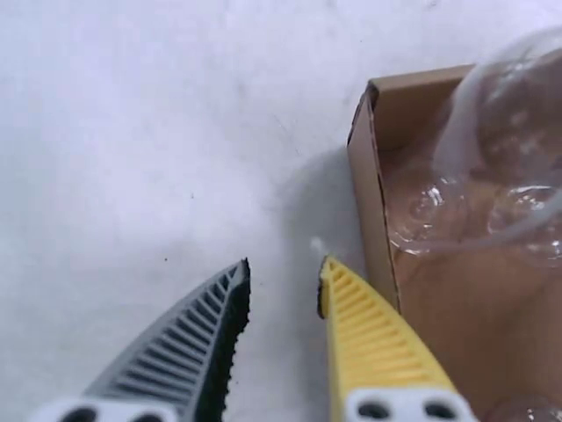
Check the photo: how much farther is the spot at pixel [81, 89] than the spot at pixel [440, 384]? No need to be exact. 8 cm.
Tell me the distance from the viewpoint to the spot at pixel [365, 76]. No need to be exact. 16 cm.
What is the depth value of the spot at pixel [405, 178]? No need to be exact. 15 cm.
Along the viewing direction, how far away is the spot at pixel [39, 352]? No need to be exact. 15 cm.
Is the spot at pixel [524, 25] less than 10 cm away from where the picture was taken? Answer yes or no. No.
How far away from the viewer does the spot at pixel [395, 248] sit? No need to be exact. 15 cm.
